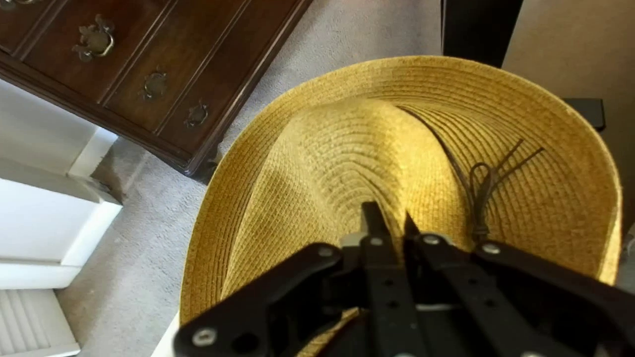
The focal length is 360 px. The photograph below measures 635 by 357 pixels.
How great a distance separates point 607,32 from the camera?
0.934 meters

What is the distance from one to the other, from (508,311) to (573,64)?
3.615 ft

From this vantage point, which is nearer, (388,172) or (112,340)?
(388,172)

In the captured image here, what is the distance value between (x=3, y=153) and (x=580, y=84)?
5.308ft

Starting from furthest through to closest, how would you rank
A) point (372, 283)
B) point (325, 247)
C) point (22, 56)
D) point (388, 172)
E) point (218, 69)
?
point (218, 69) > point (22, 56) > point (388, 172) > point (325, 247) > point (372, 283)

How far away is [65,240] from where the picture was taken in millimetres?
1156

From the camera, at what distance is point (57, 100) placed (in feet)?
2.322

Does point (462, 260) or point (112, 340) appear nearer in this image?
point (462, 260)

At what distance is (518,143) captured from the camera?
0.184m

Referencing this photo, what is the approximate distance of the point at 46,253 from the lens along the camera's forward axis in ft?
3.694

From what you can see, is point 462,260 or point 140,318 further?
point 140,318

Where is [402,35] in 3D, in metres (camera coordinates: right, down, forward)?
(0.250, -0.442, 1.102)

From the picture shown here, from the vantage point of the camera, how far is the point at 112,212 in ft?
4.042

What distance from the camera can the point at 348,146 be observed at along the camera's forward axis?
0.604 ft

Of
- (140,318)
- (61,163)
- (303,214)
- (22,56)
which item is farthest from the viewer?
(61,163)

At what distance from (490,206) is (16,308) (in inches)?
54.23

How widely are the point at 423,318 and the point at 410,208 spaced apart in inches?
2.91

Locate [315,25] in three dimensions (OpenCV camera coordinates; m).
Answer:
(-0.016, -0.516, 1.206)

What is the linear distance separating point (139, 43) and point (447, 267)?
2.821 ft

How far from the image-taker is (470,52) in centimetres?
68.2

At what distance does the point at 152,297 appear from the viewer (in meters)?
1.133

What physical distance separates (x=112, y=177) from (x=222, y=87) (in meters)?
0.587

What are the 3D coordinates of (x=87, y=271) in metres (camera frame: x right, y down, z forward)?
(-0.783, 0.306, 1.228)
